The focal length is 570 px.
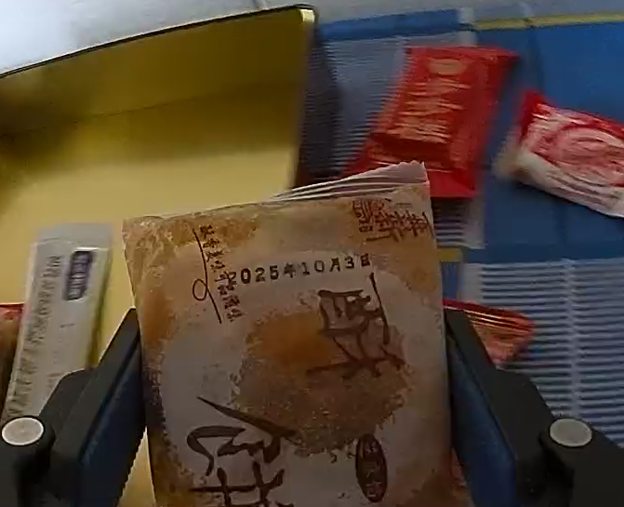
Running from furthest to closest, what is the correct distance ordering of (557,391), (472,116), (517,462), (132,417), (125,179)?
(125,179) → (472,116) → (557,391) → (132,417) → (517,462)

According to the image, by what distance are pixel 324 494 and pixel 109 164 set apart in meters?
0.274

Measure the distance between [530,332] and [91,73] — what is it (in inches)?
11.46

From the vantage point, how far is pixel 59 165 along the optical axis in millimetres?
338

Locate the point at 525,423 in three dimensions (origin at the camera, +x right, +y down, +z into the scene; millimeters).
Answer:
(33, 28, 83)

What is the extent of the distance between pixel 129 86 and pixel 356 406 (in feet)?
0.959

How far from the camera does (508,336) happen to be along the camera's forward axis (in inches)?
7.50

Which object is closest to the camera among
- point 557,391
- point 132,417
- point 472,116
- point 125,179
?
point 132,417

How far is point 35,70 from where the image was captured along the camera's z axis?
328 mm

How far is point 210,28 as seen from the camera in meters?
0.291

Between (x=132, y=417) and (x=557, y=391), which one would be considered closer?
(x=132, y=417)

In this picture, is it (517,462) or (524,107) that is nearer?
(517,462)

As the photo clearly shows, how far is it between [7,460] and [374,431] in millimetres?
63

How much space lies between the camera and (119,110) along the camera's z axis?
34.9 centimetres

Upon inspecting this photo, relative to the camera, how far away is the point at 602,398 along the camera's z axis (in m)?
0.177

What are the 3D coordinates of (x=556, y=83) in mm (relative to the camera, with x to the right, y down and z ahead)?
(128, -84, 266)

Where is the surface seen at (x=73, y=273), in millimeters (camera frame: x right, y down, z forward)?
(-118, 13, 266)

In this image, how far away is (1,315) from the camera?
0.808 ft

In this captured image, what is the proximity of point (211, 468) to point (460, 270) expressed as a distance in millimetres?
149

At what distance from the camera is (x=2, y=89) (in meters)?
0.343

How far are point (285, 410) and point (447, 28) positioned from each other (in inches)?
11.02

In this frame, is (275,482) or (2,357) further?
(2,357)

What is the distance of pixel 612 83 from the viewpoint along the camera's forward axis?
0.836ft
